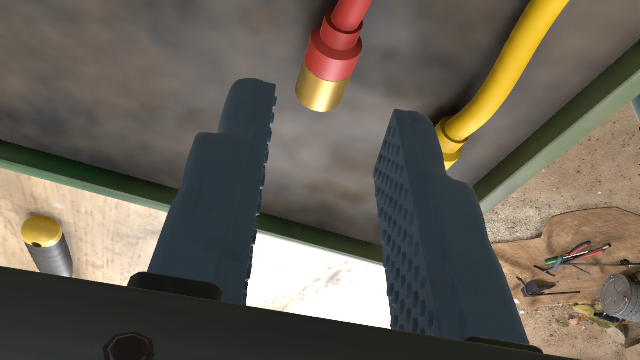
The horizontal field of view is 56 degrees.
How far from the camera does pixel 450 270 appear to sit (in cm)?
9.9

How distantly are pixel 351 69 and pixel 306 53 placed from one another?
0.016 metres

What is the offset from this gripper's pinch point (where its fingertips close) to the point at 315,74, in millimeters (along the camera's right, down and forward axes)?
(-3, -22, 43)

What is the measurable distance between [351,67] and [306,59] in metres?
0.015

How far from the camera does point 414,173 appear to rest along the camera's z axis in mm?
124

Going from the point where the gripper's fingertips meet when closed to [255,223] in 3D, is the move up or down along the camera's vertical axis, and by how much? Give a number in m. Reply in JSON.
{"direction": "down", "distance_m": 0.020}

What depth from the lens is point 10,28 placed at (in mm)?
219

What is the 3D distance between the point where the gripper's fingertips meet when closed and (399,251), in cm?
4.6

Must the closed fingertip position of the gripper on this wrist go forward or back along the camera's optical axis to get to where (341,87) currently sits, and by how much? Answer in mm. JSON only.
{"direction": "forward", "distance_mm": 49}

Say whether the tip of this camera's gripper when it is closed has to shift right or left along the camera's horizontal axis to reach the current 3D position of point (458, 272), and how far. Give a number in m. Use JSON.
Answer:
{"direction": "right", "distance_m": 0.021}

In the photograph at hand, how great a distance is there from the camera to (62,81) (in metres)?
0.241

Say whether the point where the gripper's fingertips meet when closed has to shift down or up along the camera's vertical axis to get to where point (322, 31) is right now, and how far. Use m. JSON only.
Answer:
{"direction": "up", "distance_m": 0.033}

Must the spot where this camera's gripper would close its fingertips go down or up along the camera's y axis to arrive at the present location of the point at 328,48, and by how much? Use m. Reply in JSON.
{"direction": "up", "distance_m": 0.028}

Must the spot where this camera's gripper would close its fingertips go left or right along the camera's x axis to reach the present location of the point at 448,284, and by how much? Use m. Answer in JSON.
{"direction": "right", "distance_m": 0.019}

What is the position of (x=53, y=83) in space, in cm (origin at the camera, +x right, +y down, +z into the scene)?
(-10.8, -3.9, 24.3)

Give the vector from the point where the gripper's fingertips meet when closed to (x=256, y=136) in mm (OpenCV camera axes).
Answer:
(-15, 4, -30)

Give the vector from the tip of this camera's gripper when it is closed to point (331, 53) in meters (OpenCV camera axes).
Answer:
(0.002, -0.027, 0.035)

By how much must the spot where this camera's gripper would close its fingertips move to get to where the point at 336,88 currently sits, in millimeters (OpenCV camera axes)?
(4, -18, 48)

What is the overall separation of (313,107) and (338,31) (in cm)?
3.4

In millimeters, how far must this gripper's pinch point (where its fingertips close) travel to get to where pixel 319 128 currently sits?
94
